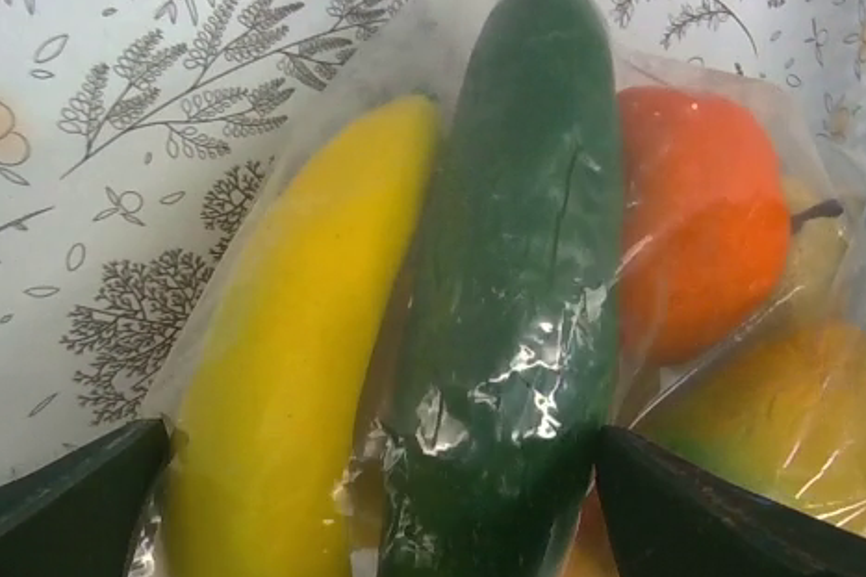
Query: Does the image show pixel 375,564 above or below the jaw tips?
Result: below
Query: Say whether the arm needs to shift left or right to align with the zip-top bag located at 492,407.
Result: right
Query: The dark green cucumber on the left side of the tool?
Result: no
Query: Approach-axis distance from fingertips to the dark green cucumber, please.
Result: 0.8 in
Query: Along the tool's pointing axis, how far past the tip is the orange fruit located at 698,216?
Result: 1.7 in
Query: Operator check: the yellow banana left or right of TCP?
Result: left
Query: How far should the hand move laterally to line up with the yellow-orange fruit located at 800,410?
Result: right by 3.8 in
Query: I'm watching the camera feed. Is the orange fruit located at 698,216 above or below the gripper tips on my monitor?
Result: above
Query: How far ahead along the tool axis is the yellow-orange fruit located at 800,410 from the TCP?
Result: 0.6 in
